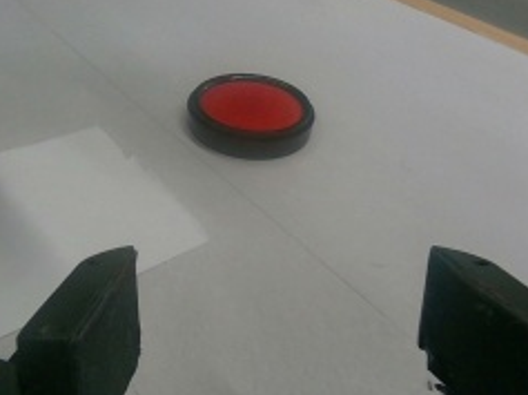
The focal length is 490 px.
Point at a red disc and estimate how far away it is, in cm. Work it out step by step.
Pixel: (252, 106)
Edge pixels: (201, 106), (301, 106)
Apparent size = 301 − 201 = 100 px
Real size ≈ 5.5 cm
Depth = focal length × real size ÷ apparent size = 490 × 5.5 ÷ 100 = 26.9 cm
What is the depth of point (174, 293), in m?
0.183
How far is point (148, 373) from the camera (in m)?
0.159
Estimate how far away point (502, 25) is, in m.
1.459
